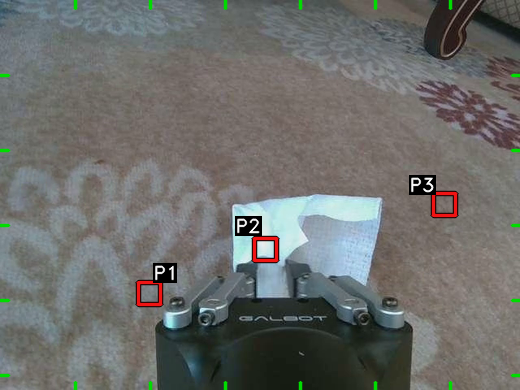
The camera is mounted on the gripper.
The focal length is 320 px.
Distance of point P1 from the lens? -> Roughly 21.7 cm.
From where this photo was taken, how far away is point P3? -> Maybe 36.0 cm.
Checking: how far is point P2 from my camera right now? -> 22.4 cm from the camera.
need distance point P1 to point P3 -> Just about 32.6 cm.
